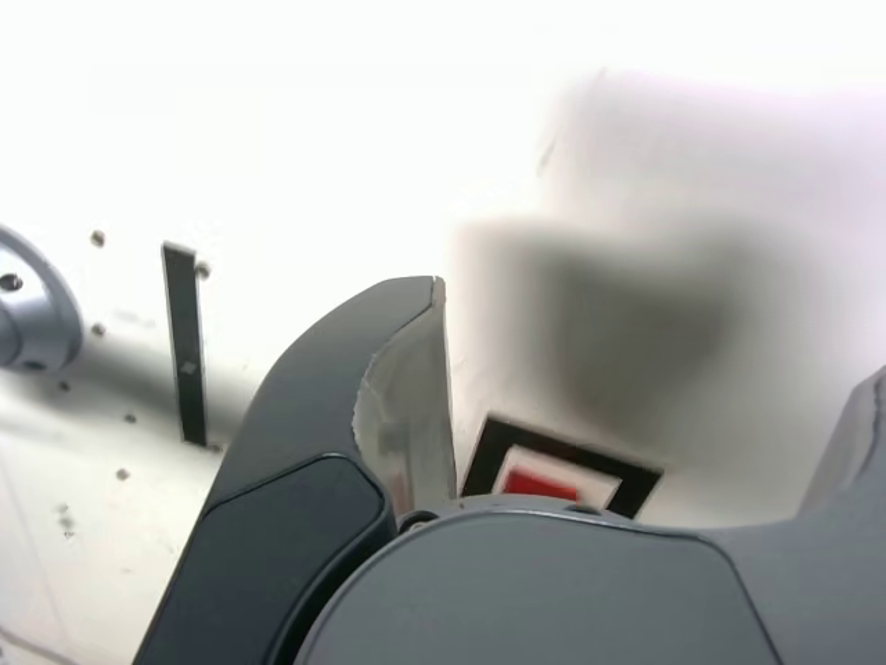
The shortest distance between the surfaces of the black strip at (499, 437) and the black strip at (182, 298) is 17.1 cm.
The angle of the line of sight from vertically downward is 34 deg.
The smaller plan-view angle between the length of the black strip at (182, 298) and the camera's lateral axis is 79 deg.
